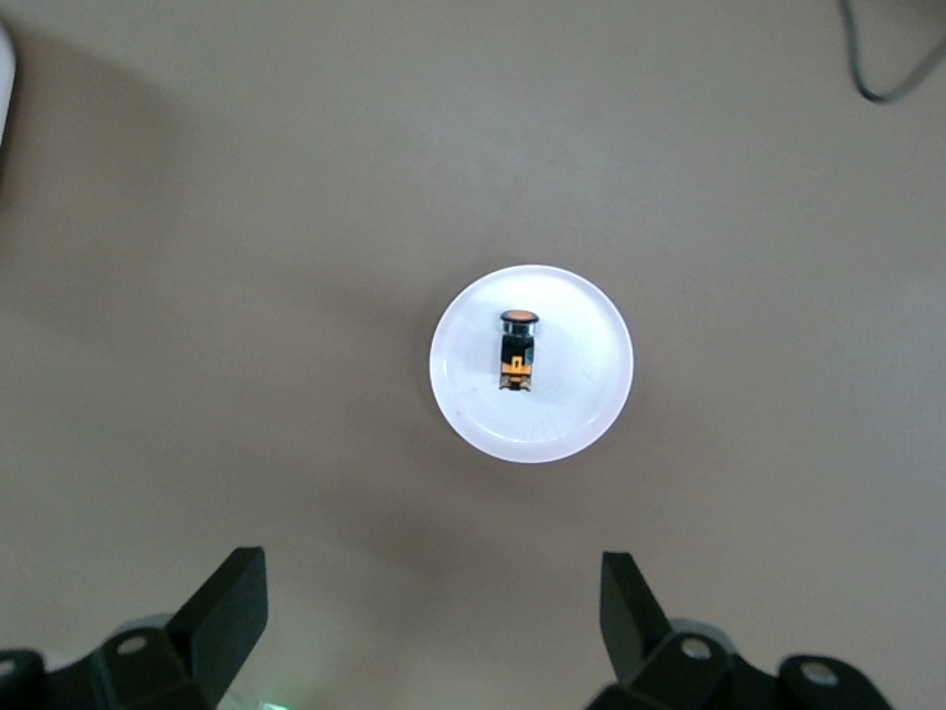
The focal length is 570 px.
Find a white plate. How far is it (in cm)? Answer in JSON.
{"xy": [583, 370], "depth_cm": 53.6}
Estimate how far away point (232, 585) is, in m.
0.129
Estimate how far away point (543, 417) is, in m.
0.547
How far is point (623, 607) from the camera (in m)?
0.125
